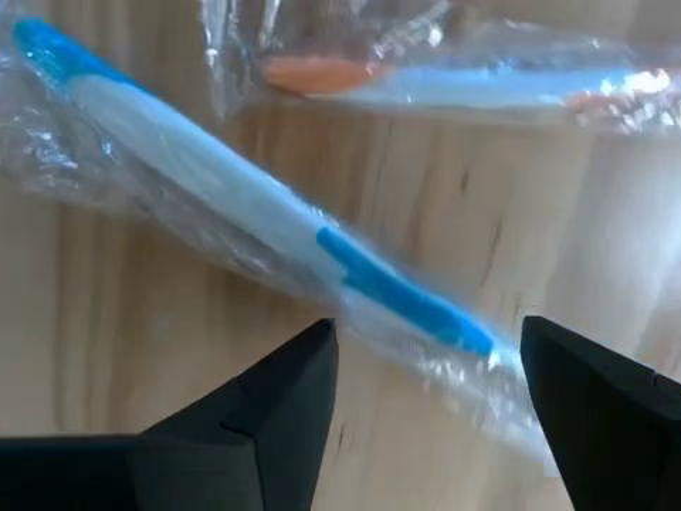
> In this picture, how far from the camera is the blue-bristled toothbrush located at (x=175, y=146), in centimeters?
Its depth is about 8.5 cm.
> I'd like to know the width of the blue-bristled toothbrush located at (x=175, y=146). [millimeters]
Looks like 12 mm.
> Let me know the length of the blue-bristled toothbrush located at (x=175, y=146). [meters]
About 0.118 m, I think.
